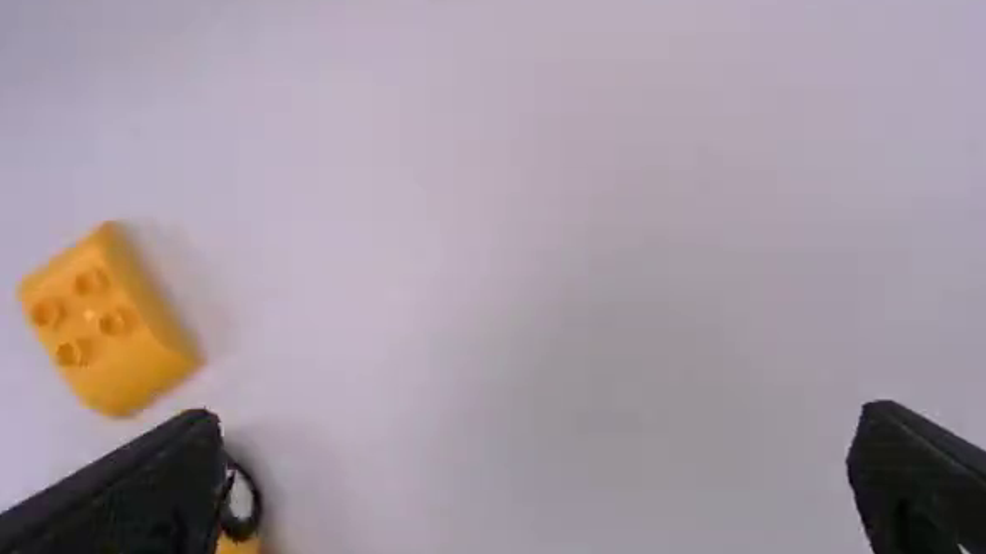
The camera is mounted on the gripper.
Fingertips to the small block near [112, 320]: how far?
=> 18.5cm
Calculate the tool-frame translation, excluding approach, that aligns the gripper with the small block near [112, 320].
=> 14.1cm left, then 5.7cm down
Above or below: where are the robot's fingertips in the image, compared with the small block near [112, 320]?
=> below
